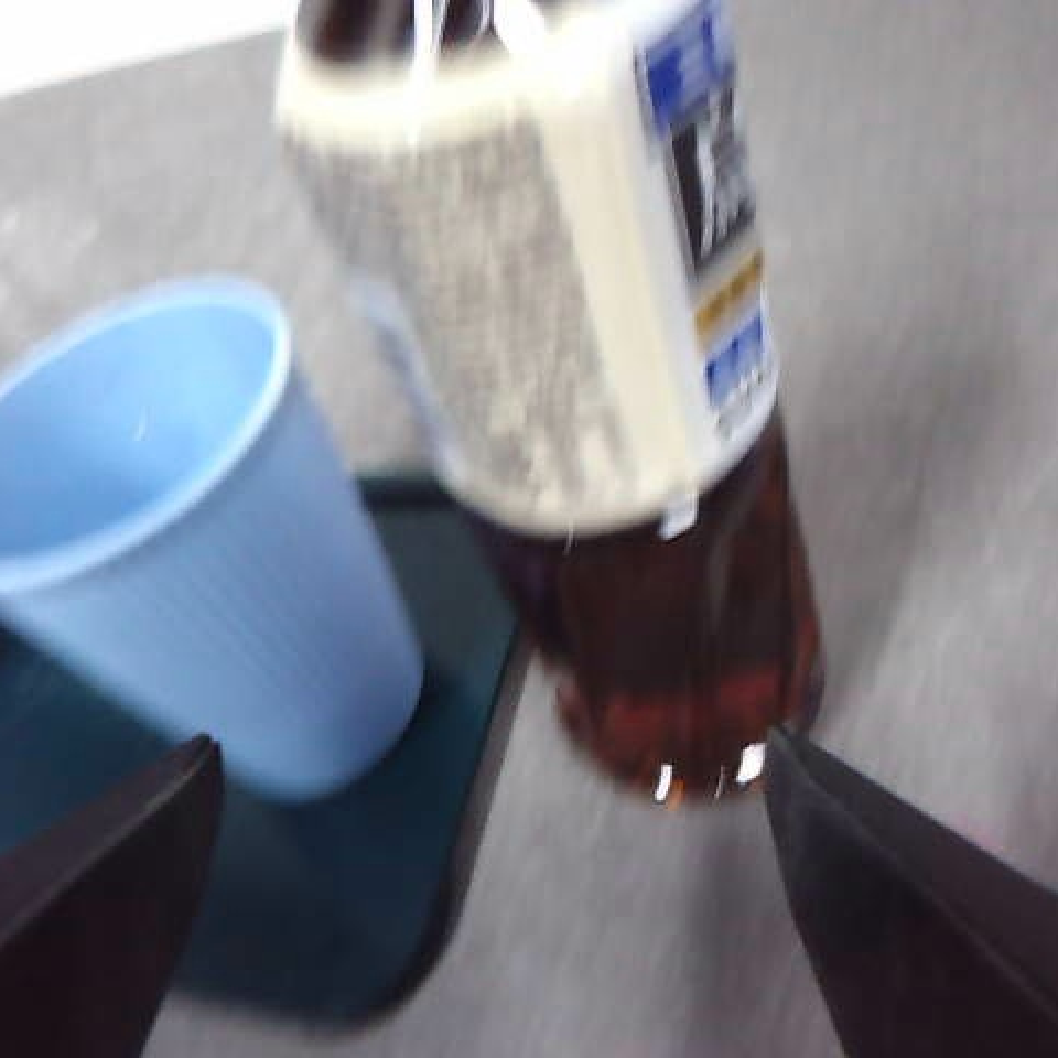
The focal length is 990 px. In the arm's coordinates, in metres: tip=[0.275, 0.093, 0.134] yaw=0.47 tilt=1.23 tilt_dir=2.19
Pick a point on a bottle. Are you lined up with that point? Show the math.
Bottle: pixel (521, 170)
Spot straight below the gripper: below the image
Error right in the image: about 0.023 m
Error up in the image: about 0.039 m
Image right, in the arm's axes = (cos(yaw), sin(yaw)) = (cos(0.47), sin(0.47)) = (0.892, 0.453)
Image up, in the arm's axes = (-sin(yaw), cos(yaw)) = (-0.453, 0.892)
Move = error right * image right + error up * image up = 0.023 * (0.892, 0.453) + 0.039 * (-0.453, 0.892) = (0.003, 0.045) m
Goal = tip + move = (0.275, 0.093) + (0.003, 0.045) = (0.278, 0.138) m
Distance to move = sqrt(0.003^2 + 0.045^2) = 0.045 m
Lined up (within 0.02 m)? 0.045 >= 0.02, so no
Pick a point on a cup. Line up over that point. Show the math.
Cup: pixel (133, 474)
Spot straight below the gripper: below the image
Error right in the image: about -0.105 m
Error up in the image: about 0.123 m
Image right, in the arm's axes = (cos(yaw), sin(yaw)) = (cos(0.47), sin(0.47)) = (0.892, 0.453)
Image up, in the arm's axes = (-sin(yaw), cos(yaw)) = (-0.453, 0.892)
Move = error right * image right + error up * image up = -0.105 * (0.892, 0.453) + 0.123 * (-0.453, 0.892) = (-0.149, 0.062) m
Goal = tip + move = (0.275, 0.093) + (-0.149, 0.062) = (0.126, 0.155) m
Distance to move = sqrt((-0.149)^2 + 0.062^2) = 0.161 m
Lined up to begin with (within 0.02 m)? 0.161 >= 0.02, so no
